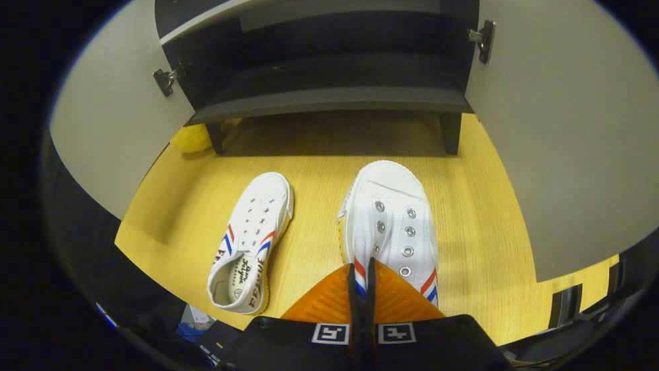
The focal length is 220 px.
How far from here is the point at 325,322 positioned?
7.7cm

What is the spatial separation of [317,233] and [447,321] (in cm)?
22.1

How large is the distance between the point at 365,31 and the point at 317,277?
474mm

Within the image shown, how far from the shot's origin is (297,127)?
414 mm

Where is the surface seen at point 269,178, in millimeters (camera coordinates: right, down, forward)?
(-89, -11, 303)

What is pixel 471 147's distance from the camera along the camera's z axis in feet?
1.024

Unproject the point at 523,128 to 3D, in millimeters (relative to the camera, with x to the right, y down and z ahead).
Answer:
(146, -49, 105)

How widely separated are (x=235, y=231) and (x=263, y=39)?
43.4cm

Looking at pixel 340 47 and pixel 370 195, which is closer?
pixel 370 195

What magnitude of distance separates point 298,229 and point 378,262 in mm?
165

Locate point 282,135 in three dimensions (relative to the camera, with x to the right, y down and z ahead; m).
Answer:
(-0.096, -0.113, 0.407)

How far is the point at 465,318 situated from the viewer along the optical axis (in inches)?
2.24

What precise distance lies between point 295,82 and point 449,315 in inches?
16.65

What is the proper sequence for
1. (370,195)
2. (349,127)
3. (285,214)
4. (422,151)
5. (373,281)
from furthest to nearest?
(349,127) → (422,151) → (285,214) → (370,195) → (373,281)

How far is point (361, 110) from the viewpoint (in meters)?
0.411

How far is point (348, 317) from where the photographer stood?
0.081 m

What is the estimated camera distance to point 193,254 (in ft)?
0.908

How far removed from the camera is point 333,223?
27.5 cm

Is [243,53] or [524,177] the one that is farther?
[243,53]

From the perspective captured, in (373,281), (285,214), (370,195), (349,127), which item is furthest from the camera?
(349,127)

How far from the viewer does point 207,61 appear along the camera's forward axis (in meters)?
0.293

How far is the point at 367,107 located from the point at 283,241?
22.5cm

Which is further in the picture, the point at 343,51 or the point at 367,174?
the point at 343,51
